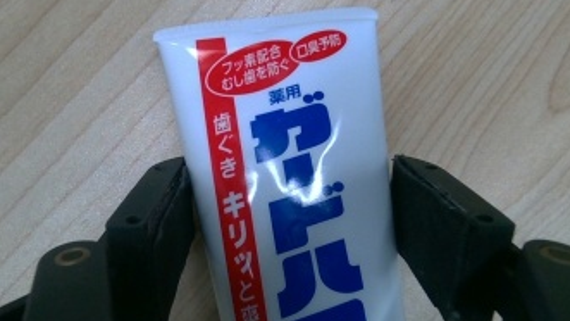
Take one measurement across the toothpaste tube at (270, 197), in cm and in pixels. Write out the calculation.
Actual span ≈ 4.2 cm
Opposite edges: (197, 205), (388, 186)
Span in the image = √((388 - 197)² + (205 - 186)²) = 192 px
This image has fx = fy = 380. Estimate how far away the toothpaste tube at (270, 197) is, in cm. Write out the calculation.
Distance = focal length × actual span / span in the image = 380 × 4.2 / 192 = 8.3 cm
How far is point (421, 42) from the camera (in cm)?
11.2
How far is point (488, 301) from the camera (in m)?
0.071
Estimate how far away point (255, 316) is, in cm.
8.4
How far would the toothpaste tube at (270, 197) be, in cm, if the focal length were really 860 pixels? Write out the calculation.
Distance = focal length × actual span / span in the image = 860 × 4.2 / 192 = 18.8 cm
